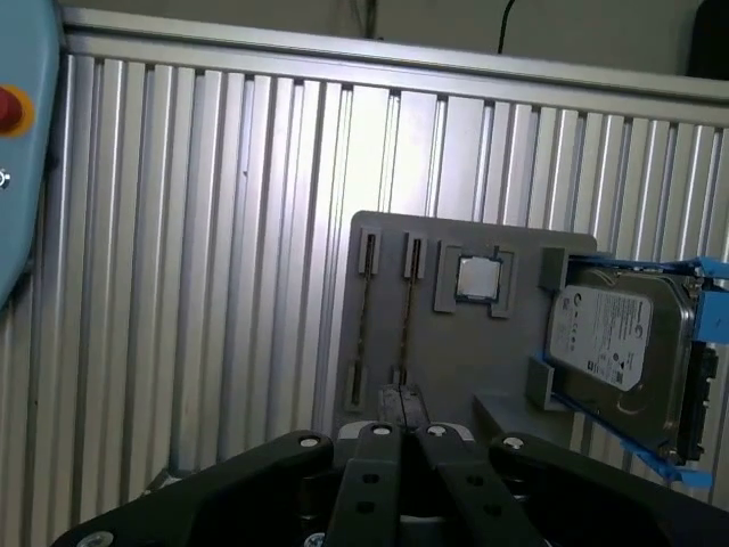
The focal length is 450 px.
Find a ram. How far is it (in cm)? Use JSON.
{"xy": [404, 325], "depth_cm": 36.7}
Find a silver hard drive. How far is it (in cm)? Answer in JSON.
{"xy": [615, 343], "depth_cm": 28.1}
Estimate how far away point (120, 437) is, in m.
0.378
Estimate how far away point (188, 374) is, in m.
0.376
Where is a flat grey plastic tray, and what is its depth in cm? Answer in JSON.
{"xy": [456, 365], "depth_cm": 37.3}
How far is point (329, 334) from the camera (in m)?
0.380
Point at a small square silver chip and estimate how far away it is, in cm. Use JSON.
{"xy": [477, 277], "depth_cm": 35.8}
